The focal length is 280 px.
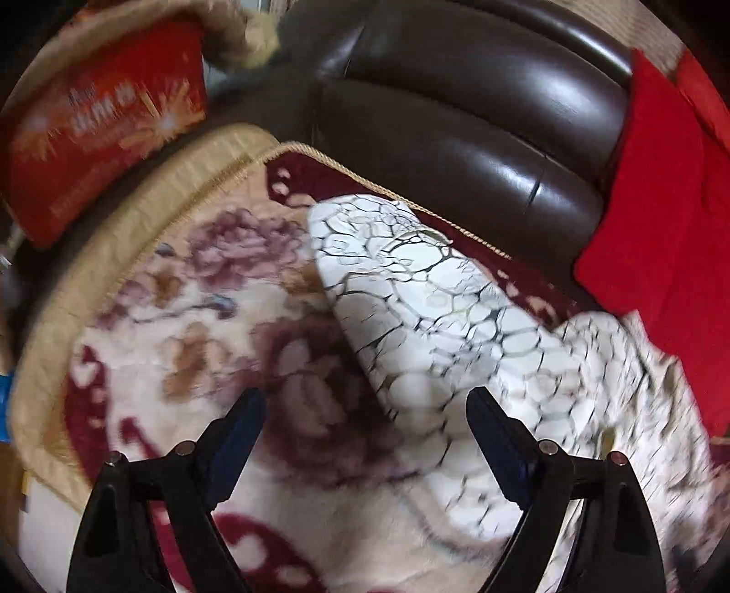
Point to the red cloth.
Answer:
(662, 205)

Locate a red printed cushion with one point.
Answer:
[101, 123]

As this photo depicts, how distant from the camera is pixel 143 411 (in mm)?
164

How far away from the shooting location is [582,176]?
277 millimetres

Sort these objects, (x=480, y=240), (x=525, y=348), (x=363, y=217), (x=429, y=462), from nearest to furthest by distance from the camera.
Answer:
(x=429, y=462), (x=525, y=348), (x=363, y=217), (x=480, y=240)

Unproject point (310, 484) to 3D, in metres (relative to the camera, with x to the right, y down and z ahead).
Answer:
(-0.038, 0.115, 0.162)

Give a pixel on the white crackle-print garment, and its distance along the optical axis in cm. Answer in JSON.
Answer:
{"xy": [438, 310], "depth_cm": 23.8}

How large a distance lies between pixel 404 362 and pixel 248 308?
0.138m

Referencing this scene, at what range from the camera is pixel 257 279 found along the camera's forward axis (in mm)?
246

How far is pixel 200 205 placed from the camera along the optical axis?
29.3cm

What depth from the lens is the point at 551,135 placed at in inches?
10.88

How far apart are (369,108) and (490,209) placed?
238 mm

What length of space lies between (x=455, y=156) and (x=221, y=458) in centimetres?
39.7

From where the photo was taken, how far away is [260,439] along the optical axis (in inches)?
6.81

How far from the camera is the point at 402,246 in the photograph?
267mm

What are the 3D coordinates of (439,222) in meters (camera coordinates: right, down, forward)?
(0.090, -0.113, 0.323)

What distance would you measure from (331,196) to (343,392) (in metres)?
0.237

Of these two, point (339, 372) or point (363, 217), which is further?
point (363, 217)

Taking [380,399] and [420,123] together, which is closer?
[380,399]

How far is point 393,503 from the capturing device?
0.162 metres

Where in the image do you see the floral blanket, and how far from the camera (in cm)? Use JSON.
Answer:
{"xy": [192, 319], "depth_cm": 21.5}
